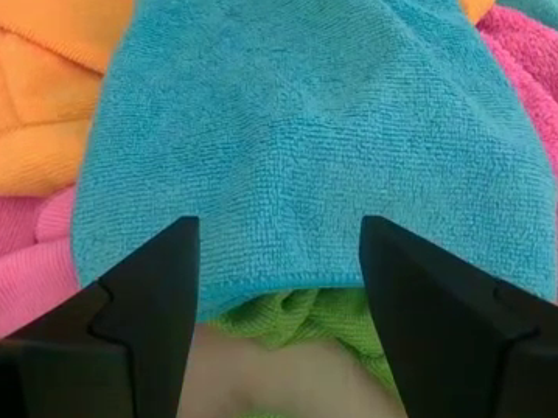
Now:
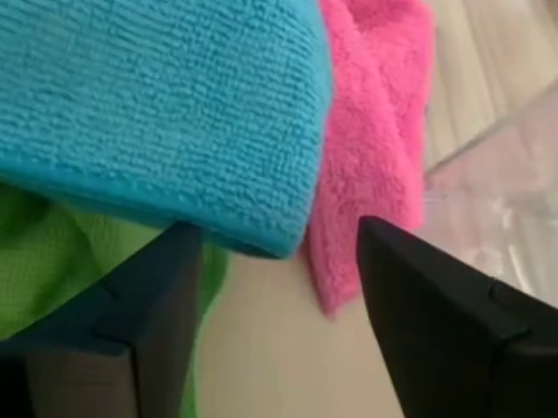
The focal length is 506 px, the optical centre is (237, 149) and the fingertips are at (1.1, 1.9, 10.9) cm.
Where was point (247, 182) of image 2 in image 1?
[519, 274]
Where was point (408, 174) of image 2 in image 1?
out of view
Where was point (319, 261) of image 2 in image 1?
out of view
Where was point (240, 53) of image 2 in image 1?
[497, 193]
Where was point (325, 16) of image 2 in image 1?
[534, 108]
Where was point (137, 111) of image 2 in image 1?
[444, 239]
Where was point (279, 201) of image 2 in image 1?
[540, 280]
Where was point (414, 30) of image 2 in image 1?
out of view
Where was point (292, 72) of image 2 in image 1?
[532, 197]
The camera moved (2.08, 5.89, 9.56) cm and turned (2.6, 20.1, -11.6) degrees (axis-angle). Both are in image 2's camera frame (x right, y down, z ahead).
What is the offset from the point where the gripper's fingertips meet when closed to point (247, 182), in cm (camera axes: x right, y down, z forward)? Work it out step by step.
Match in image 1: (519, 274)
Lens distortion: small
Corrected for the turn = (519, 274) rotated by (-2.6, -20.1, 11.6) degrees = (292, 316)
Parallax in y = 316 - 182 = 134 px
Pixels from centre = 316 - 149 = 167 px
Depth = (focal length * move down - pixels from centre * move ahead) / parallax = (506 * 5.89 - 167 * 9.56) / 134 = (2980.34 - 1596.52) / 134 = 1383.82 / 134 = 10.3 cm
Right of the camera = (x - centre x) * depth / focal length = (247 - 237) * 10.3 / 506 = 0.2 cm
Down from the camera = (y - centre y) * depth / focal length = (182 - 149) * 10.3 / 506 = 0.7 cm
From the fingertips = (right, down, depth) - fingertips = (0.2, 0.7, 10.3) - (1.1, 1.9, 10.9) = (-0.9, -1.2, -0.6) cm
If I closed now, would that point be between the fingertips? maybe
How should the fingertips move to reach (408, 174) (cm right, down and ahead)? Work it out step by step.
Match in image 1: out of view, so can't triangulate
Depth by eye ≈ 18.1 cm
Right of the camera = (x - centre x) * depth / focal length = (408 - 237) * 18.1 / 506 = 6.1 cm
Down from the camera = (y - centre y) * depth / focal length = (174 - 149) * 18.1 / 506 = 0.9 cm
From the fingertips = (right, down, depth) - fingertips = (6.1, 0.9, 18.1) - (1.1, 1.9, 10.9) = (5.0, -1.0, 7.2) cm
If I closed now, would that point be between the fingertips? no
